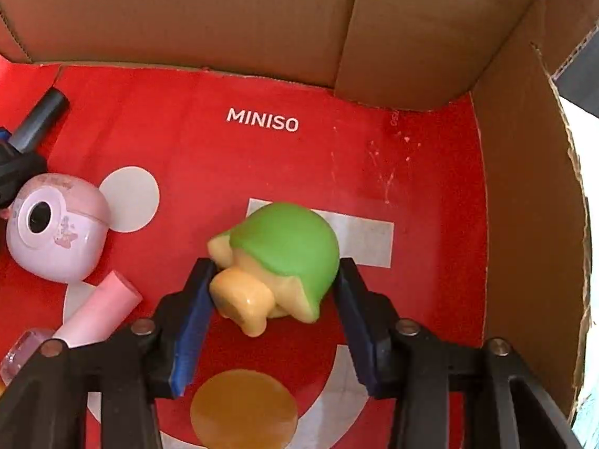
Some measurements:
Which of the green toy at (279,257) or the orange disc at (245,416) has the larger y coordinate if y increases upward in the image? the green toy
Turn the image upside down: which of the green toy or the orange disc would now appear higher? the orange disc
